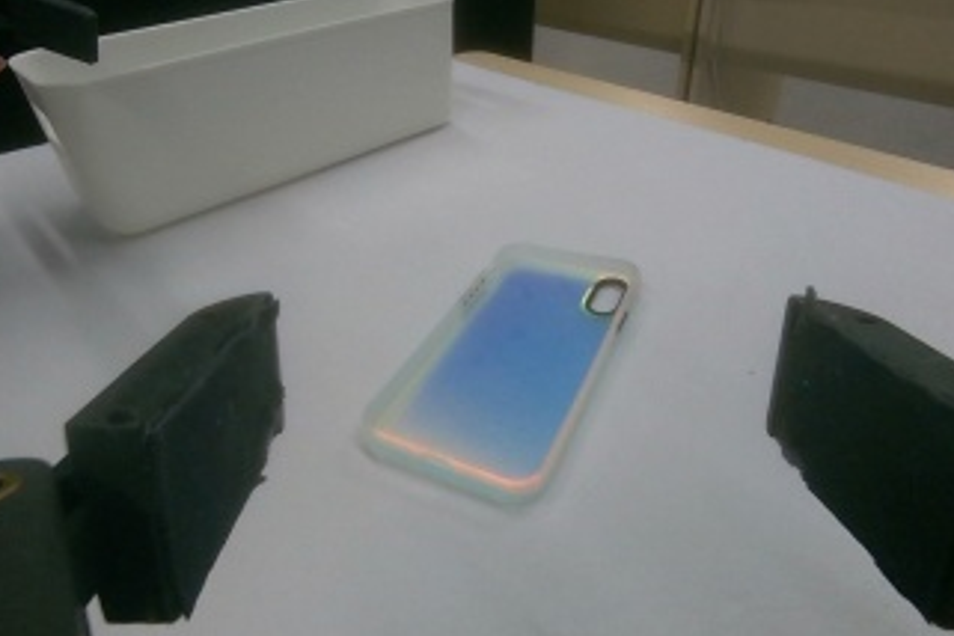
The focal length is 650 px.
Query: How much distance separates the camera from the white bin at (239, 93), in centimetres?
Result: 38.3 cm
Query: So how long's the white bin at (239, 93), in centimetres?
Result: 26.4 cm
